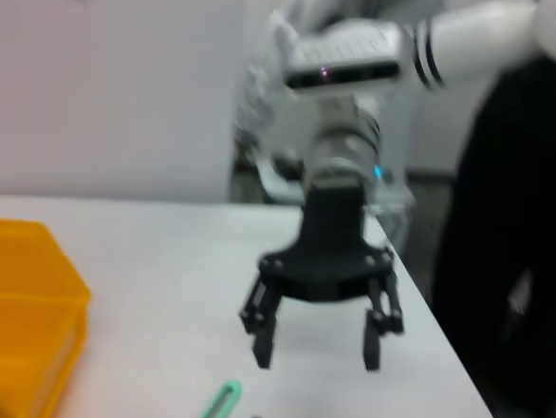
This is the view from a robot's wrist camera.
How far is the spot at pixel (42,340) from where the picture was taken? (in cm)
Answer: 45.6 cm.
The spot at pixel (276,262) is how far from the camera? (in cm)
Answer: 39.1 cm.
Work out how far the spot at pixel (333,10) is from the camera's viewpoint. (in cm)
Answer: 180.2 cm.
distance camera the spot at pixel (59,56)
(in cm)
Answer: 70.8 cm.
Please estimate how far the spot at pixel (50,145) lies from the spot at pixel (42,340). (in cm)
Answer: 36.3 cm.
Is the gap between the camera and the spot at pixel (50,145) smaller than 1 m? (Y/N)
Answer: Y.
